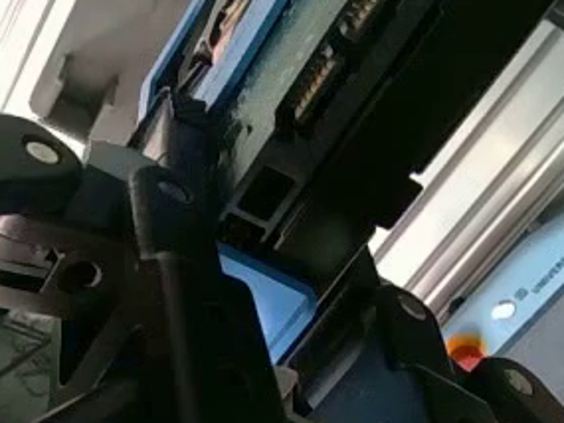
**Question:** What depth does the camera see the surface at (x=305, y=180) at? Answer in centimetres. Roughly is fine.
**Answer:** Close to 13 centimetres.

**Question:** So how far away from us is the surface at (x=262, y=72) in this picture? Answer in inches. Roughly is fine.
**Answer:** The depth is 6 inches.

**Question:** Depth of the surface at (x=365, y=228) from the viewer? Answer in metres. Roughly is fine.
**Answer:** The surface at (x=365, y=228) sits about 0.13 metres away.

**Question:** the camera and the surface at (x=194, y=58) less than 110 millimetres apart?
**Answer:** No.

